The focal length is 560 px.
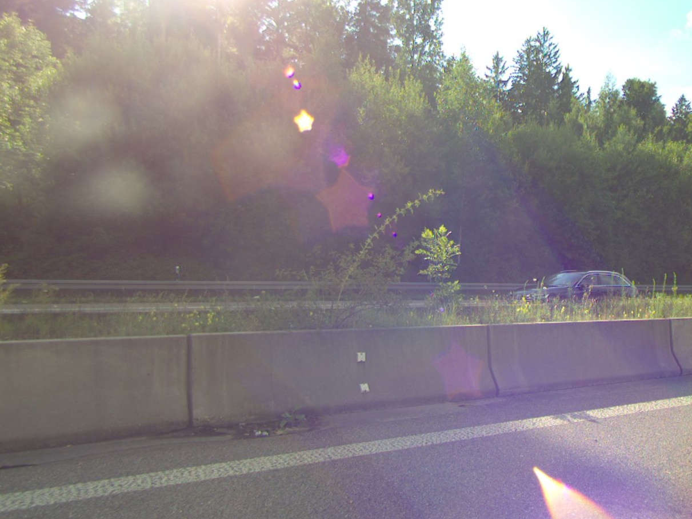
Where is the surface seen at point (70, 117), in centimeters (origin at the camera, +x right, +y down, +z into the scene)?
(-1092, -548, 2440)

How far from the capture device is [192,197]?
85.4 feet

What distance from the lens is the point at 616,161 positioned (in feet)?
126

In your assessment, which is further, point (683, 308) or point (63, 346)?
point (683, 308)

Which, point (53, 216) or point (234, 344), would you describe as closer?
point (234, 344)

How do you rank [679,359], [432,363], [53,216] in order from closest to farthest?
[432,363] < [679,359] < [53,216]

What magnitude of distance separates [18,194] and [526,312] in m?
27.9

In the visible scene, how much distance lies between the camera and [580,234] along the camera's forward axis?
111 feet

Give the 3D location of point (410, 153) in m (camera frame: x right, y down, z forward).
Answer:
(3.49, -5.47, 30.21)

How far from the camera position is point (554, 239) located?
34205mm

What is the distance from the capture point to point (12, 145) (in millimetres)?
28630

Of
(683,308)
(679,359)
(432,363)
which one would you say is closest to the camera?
(432,363)

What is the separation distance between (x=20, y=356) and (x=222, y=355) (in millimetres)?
1616

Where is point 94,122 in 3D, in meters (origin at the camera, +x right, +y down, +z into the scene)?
(-10.07, -5.32, 24.54)

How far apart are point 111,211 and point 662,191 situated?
35.7 m

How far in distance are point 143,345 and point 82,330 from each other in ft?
2.26

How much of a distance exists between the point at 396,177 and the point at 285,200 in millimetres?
5695

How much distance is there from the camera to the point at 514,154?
3273 cm

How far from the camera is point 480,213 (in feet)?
103

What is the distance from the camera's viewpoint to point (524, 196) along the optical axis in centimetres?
3285

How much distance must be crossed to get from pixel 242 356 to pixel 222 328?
17.8 inches

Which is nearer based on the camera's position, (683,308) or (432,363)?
(432,363)

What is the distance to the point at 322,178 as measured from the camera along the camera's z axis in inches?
1077
